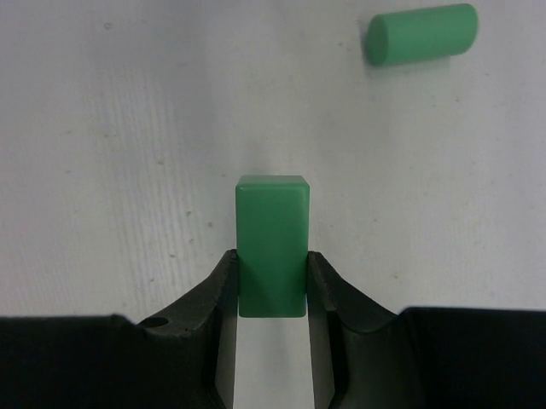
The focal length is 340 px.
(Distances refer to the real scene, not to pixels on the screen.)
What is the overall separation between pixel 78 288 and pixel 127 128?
106mm

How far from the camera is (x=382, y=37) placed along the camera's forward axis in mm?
199

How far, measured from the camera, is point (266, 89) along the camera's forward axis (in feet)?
0.709

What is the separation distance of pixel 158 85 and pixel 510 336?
220mm

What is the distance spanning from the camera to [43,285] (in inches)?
8.17

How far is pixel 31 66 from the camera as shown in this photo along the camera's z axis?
0.646 ft

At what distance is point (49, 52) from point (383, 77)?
0.209m

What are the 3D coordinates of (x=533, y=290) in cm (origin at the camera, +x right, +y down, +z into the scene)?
(19.4, 6.2, 25.3)

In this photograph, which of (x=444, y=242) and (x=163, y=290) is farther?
(x=444, y=242)

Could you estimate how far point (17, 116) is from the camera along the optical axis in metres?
0.198

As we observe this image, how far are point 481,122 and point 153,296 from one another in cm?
25.7

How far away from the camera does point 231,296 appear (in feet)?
0.301

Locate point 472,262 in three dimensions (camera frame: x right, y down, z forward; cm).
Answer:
(14.2, 3.9, 24.5)

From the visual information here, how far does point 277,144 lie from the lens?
0.721 ft

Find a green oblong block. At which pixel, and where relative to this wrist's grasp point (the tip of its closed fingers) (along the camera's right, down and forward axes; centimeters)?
(271, 230), offset (-0.2, -0.9, -1.1)

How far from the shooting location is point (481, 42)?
0.766 feet

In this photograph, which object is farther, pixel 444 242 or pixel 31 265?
pixel 444 242

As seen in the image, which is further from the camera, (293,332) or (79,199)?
(293,332)
